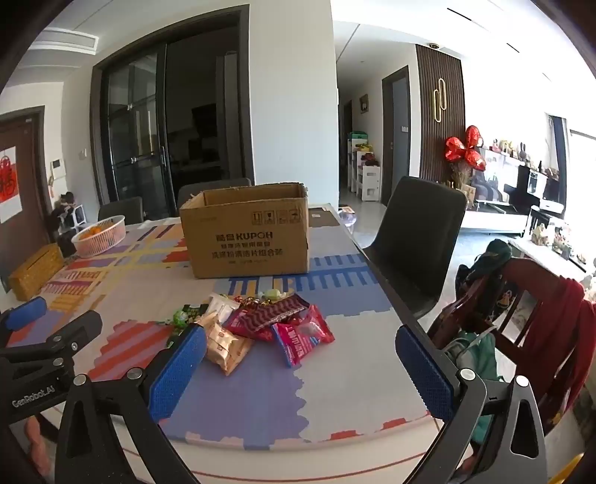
[INFO] the surface at (x=332, y=317)/the surface at (x=420, y=120) closer to camera: the surface at (x=332, y=317)
[INFO] the surface at (x=309, y=159)/the surface at (x=371, y=428) closer to camera: the surface at (x=371, y=428)
[INFO] the surface at (x=384, y=123)/the surface at (x=185, y=175) closer to camera: the surface at (x=185, y=175)
[INFO] estimated depth of the surface at (x=325, y=149): 1.48m
[INFO] 3D dist the surface at (x=420, y=120) to the surface at (x=384, y=123): 1.20m
